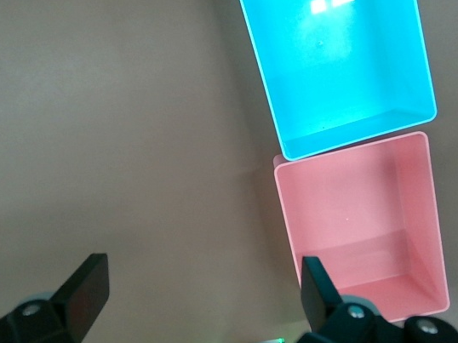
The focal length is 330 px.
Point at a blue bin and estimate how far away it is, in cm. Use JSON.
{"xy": [330, 8], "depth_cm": 55.9}
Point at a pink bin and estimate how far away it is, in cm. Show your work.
Location: (360, 208)
Edges: (291, 246), (438, 220)
Size in pixels = sqrt((438 - 291)^2 + (246 - 220)^2) = 149 px
Real size: about 25.4 cm
Distance = focal length * real size / size in pixels = 330 * 25.4 / 149 = 56.3 cm
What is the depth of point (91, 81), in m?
0.584
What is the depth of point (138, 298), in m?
0.661
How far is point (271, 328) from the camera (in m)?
0.671
